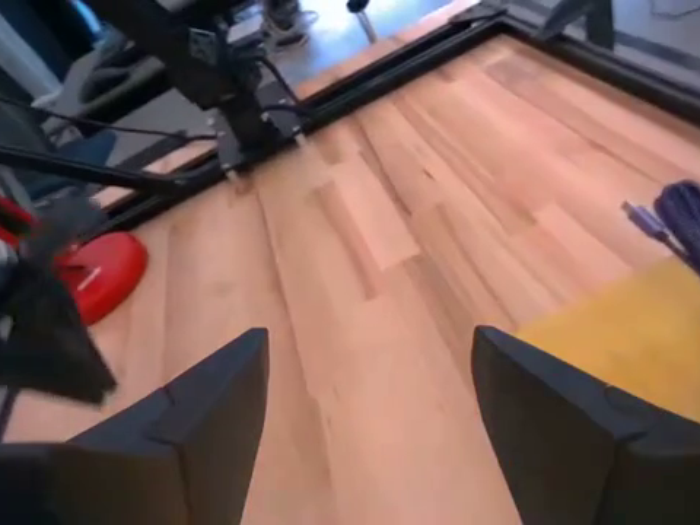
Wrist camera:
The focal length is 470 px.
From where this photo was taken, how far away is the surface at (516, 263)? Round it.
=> Looks like 38 cm.
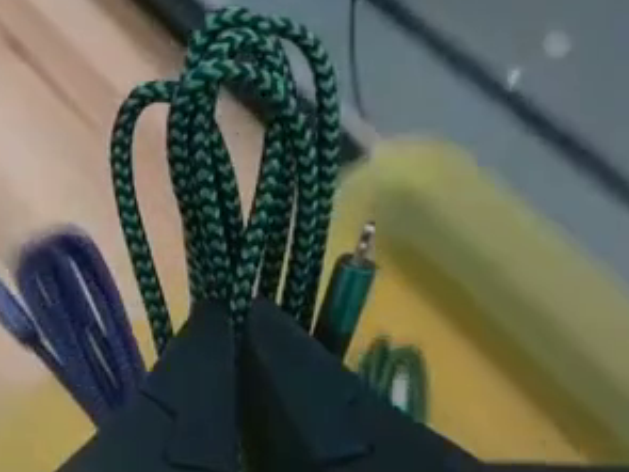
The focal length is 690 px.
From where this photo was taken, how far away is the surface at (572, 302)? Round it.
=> Looks like 25 cm.
